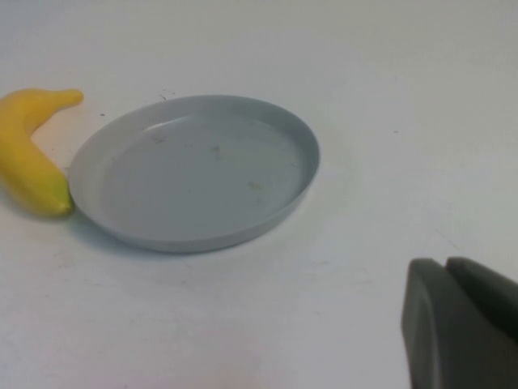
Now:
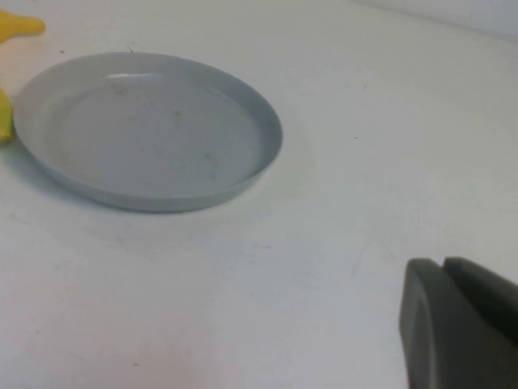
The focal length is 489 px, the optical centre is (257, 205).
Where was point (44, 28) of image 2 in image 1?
[82, 97]
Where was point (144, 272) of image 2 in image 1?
[212, 311]
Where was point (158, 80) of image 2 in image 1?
[193, 121]
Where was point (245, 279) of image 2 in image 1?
[309, 299]
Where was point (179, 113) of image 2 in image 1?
[217, 149]
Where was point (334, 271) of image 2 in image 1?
[398, 275]
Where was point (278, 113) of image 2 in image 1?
[313, 125]
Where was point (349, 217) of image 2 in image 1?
[403, 216]
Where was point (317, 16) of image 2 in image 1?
[335, 18]
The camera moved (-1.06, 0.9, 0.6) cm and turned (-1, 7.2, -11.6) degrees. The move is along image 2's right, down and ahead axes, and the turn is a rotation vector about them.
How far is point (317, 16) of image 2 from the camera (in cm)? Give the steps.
Match in image 1: (335, 18)
Lens distortion: small
Without the rotation = (335, 18) rotated by (1, -7.2, 11.6) degrees = (310, 25)
Shift in y = 25 - 16 = 9 px, too small to triangulate
Depth by eye ≈ 65.2 cm
